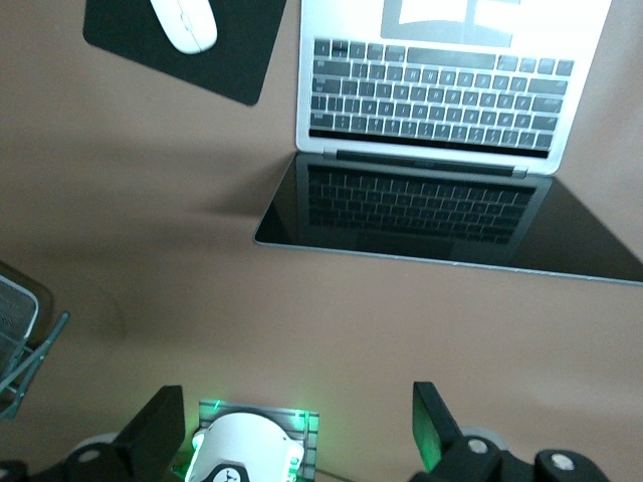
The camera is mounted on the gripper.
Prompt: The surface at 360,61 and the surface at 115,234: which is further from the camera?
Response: surface at 115,234

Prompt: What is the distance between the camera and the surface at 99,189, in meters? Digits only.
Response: 0.503

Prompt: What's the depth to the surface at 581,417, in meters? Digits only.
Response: 0.577

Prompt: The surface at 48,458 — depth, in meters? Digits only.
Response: 0.717

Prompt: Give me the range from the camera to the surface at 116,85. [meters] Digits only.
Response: 0.452

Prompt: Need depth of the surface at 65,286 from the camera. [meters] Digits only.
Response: 0.566

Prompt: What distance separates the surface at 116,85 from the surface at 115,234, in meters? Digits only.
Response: 0.192

